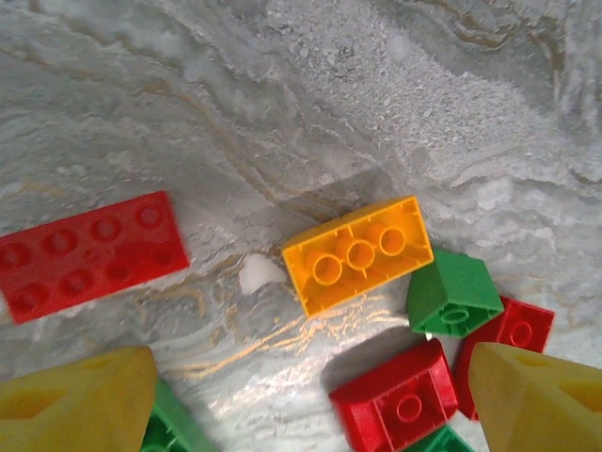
1. Suppose a hand passes sideways just in front of the lens, blocking the orange six-stud brick located at (359, 254) later than the tilted green brick located at (451, 293). From which side, right or left, did it enter?
Options: right | left
right
2. If something is placed just right of the tilted green brick located at (451, 293) in the picture, is it on the side of the tilted green brick located at (451, 293) that faces the orange six-stud brick located at (359, 254)?
Options: yes | no
no
3. Would the centre of the photo get closer to the red brick located at (403, 401) if the red brick located at (403, 401) were nudged slightly rightward?
Options: no | yes
no
4. Relative to the red brick located at (403, 401), does the gripper go toward or away from it when sliding slightly left in the camera's view?
Options: toward | away from
away from
5. If your eyes travel down the frame, which of the red brick located at (403, 401) or the tilted green brick located at (451, 293) is the final one they meet?
Options: the tilted green brick | the red brick
the red brick
